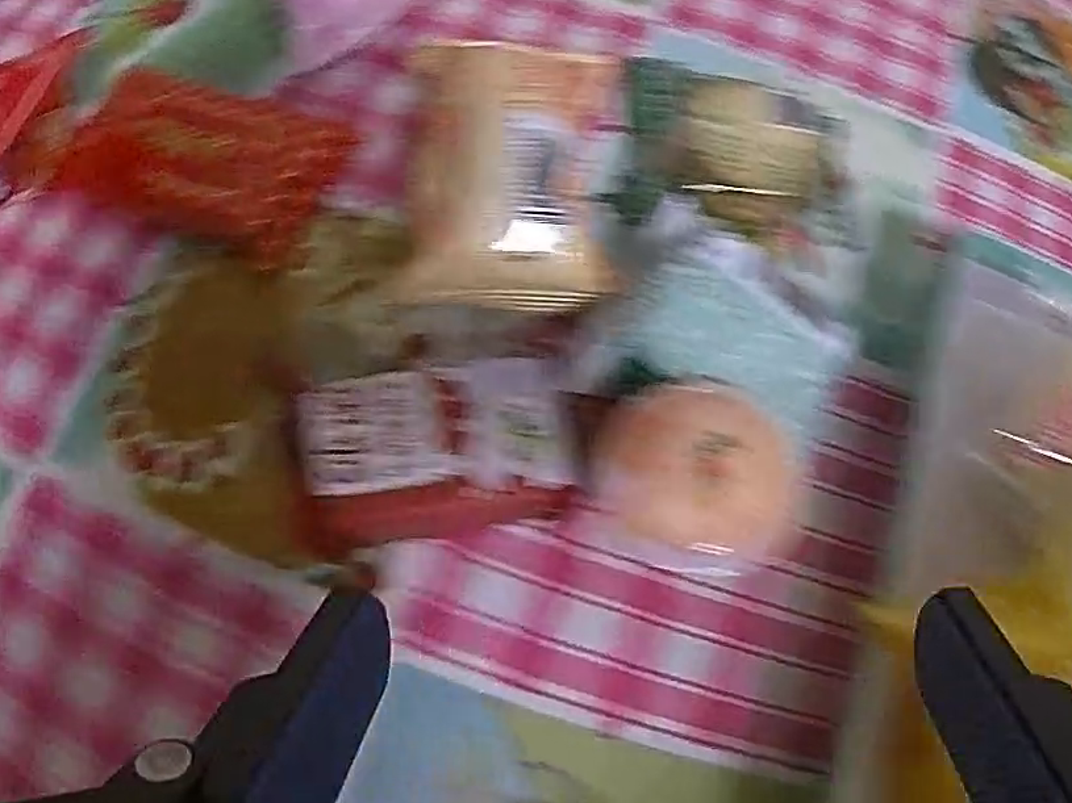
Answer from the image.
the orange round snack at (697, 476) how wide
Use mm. Somewhere near 47 mm.
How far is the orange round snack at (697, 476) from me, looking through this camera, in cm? Maybe 18.7 cm.
